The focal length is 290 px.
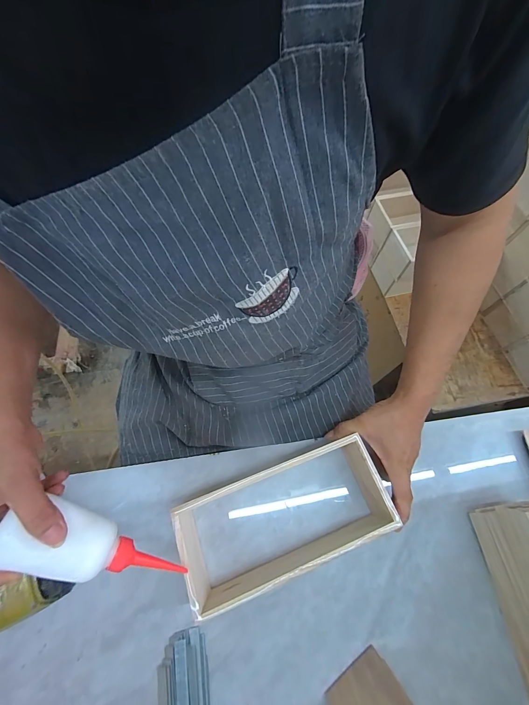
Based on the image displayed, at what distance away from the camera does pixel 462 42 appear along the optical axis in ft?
0.498

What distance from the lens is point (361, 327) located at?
477mm

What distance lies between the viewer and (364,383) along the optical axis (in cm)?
48.5

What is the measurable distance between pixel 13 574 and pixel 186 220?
1.068 feet

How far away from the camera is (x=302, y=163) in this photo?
0.177 metres

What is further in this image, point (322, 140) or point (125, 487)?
point (125, 487)

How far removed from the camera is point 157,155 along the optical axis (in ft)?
0.537

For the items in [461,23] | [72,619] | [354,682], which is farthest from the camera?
[72,619]

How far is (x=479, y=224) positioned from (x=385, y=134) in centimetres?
17.6

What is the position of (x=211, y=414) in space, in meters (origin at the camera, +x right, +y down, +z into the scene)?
(-0.080, 0.094, 0.436)

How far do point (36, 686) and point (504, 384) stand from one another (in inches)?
39.06

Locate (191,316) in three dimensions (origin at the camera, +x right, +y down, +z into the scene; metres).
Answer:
(-0.068, -0.034, 0.273)

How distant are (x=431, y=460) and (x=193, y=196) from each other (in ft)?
1.553

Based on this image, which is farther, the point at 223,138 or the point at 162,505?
the point at 162,505

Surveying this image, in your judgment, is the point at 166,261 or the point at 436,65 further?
the point at 166,261

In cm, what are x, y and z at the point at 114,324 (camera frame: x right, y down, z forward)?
(-14.9, -2.8, 28.8)

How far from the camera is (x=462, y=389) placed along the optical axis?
2.361 feet

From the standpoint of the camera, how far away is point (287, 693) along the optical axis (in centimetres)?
33.3

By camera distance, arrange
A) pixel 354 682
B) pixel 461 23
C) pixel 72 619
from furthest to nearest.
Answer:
pixel 72 619, pixel 354 682, pixel 461 23

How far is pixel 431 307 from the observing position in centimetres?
33.5

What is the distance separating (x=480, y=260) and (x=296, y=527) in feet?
1.291

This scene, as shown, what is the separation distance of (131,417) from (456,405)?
0.720 meters

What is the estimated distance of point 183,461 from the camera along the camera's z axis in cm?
43.8
